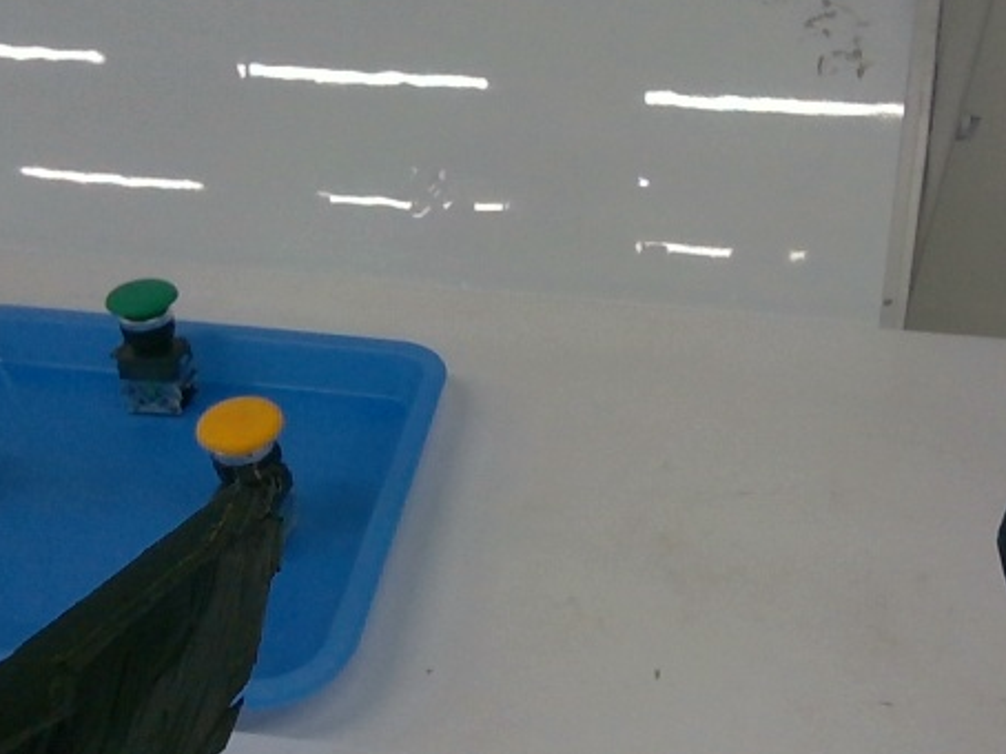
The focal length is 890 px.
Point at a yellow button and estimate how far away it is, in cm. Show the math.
Position in the image: (242, 424)
Edges: (198, 425), (282, 425)
Size in the image = 282 − 198 = 84 px
Real size ≈ 3.8 cm
Distance from the camera = focal length × real size / size in the image = 890 × 3.8 / 84 = 40.3 cm
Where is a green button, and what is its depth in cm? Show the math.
Position in the image: (142, 300)
Edges: (107, 307), (178, 293)
Size in the image = √((178 − 107)² + (307 − 293)²) = 72 px
Real size ≈ 3.8 cm
Distance from the camera = focal length × real size / size in the image = 890 × 3.8 / 72 = 47.0 cm
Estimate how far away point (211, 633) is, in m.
0.084
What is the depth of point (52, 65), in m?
0.702
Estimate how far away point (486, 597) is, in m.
0.432
